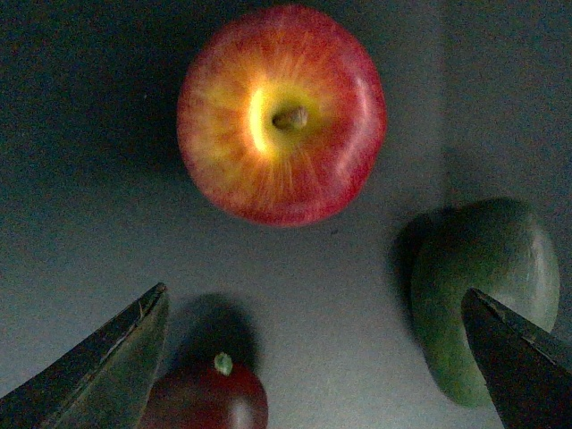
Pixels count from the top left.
- If this photo were rotated 180 degrees, which side would the green fruit near column 485, row 254 be on, right or left?
- left
- Compared with panning right, does panning the camera left carry more or less chance of the green fruit near column 485, row 254 blocking the middle of the view?
- less
